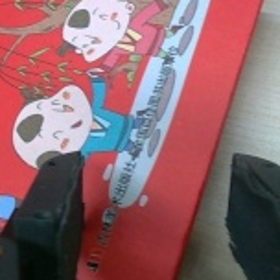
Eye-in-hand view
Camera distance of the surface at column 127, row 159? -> 107 millimetres
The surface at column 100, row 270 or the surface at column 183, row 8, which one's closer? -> the surface at column 100, row 270
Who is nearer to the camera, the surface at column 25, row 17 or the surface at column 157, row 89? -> the surface at column 157, row 89
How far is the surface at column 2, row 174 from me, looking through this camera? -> 120 millimetres
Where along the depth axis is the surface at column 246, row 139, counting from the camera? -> 137 millimetres
